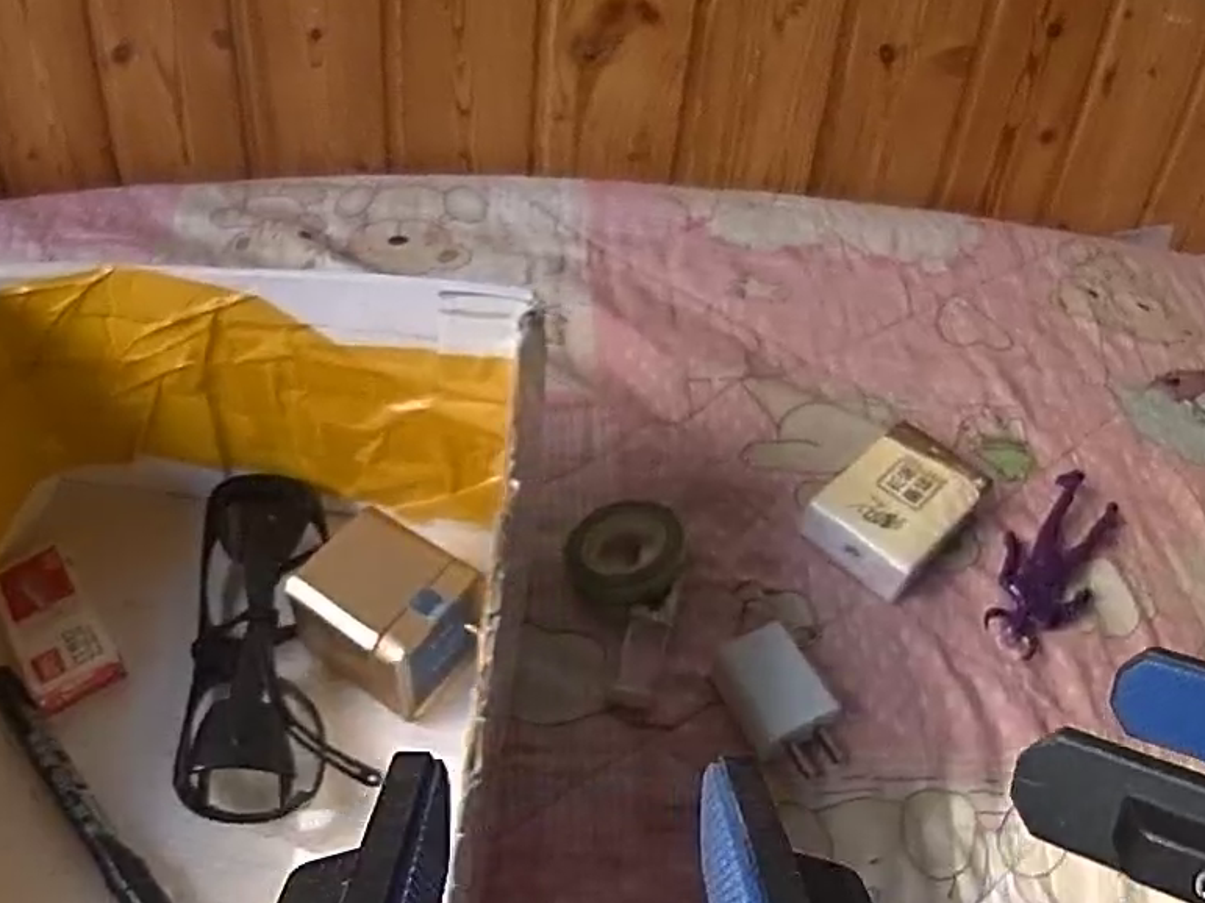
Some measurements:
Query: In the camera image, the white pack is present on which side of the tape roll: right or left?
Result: right
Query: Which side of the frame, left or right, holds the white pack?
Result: right
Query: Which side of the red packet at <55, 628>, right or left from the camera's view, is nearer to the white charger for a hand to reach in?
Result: right
